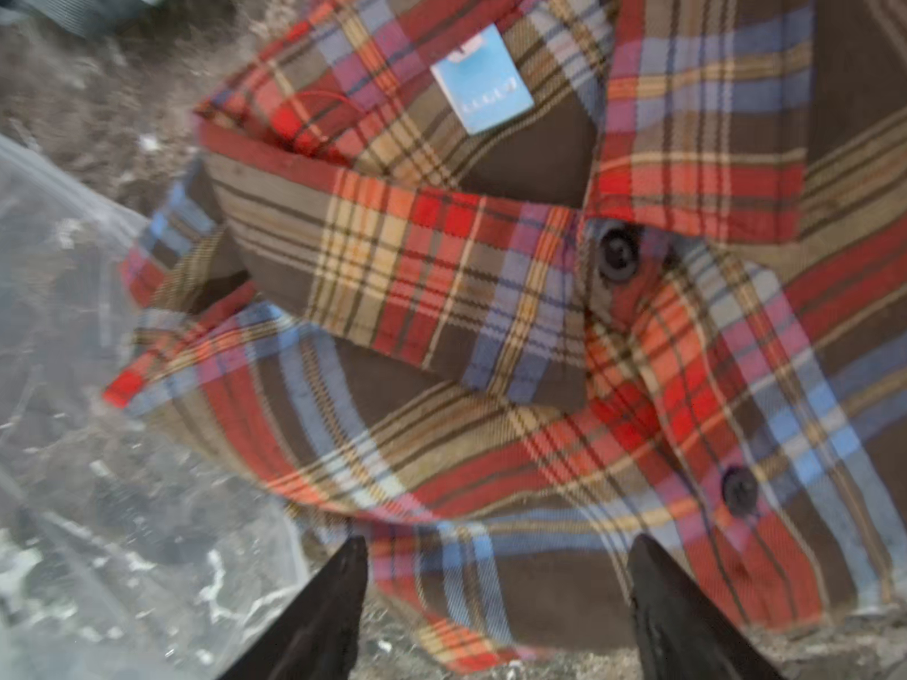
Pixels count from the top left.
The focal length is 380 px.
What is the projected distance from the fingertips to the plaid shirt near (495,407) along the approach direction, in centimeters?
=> 3 cm.
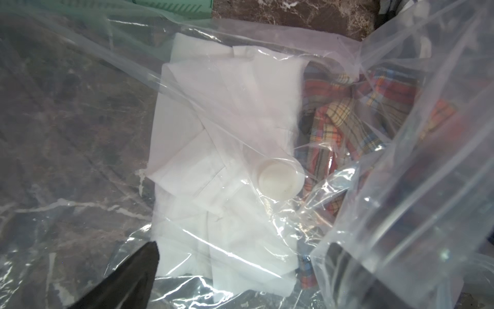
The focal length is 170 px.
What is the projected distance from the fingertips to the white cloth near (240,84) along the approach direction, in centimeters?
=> 18 cm.
